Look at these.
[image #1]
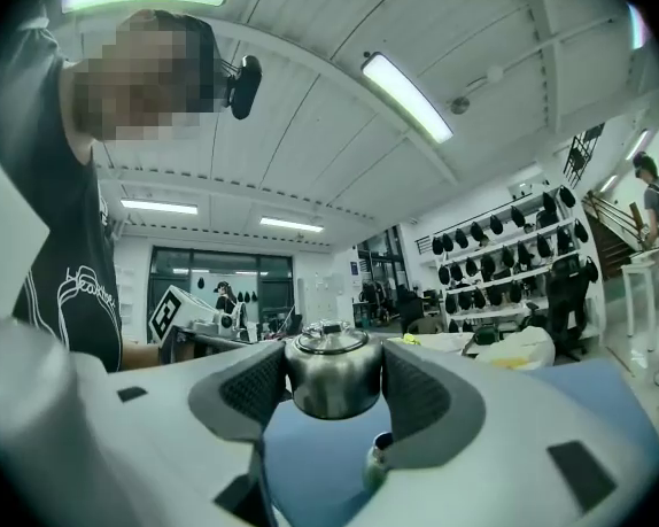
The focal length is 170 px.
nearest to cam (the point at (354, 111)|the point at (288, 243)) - The point at (354, 111)
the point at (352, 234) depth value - 4.5 m
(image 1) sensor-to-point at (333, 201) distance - 3.0 m
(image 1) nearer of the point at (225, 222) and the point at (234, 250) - The point at (225, 222)
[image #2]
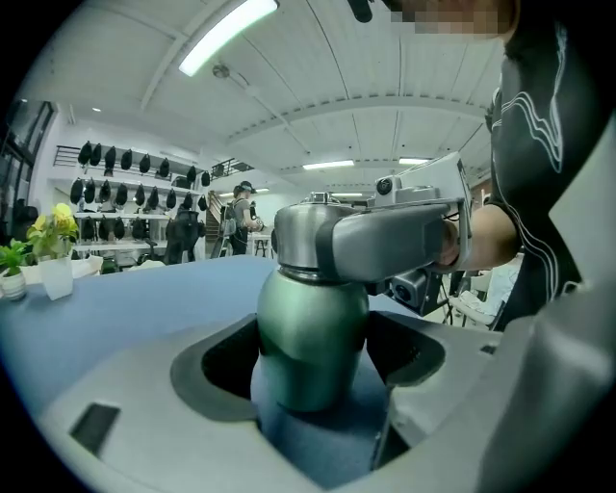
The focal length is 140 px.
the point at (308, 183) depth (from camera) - 4.9 m
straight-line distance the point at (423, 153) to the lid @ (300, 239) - 4.1 m
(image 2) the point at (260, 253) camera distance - 3.5 m
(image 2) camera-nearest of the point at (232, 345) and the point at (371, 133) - The point at (232, 345)
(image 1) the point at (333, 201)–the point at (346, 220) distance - 0.5 m
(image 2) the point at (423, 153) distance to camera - 2.5 m
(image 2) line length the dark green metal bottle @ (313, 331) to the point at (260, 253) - 3.7 m
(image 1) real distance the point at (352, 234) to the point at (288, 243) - 1.7 m
